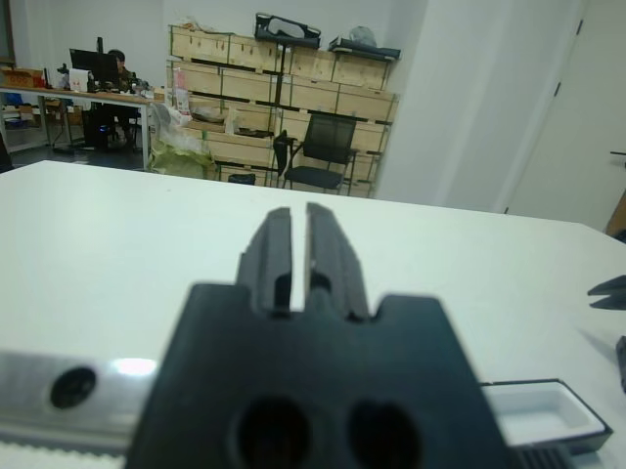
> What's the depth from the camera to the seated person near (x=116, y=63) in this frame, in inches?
111.6 in.
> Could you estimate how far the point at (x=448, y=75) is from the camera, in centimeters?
About 235.1 cm.
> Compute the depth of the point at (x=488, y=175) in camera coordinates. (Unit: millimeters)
I'd say 2575 mm.
